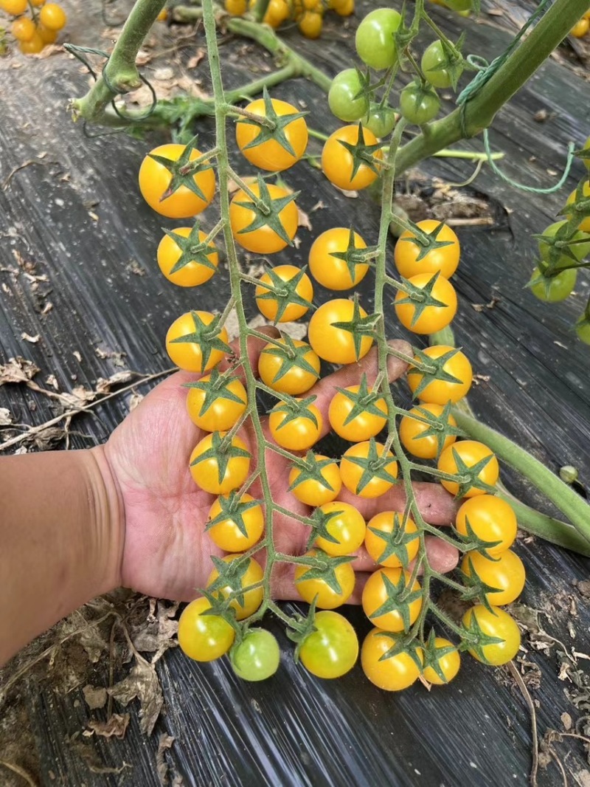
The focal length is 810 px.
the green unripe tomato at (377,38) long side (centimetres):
2.3
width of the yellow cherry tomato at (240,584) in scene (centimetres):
2.6
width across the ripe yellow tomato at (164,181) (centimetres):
2.7
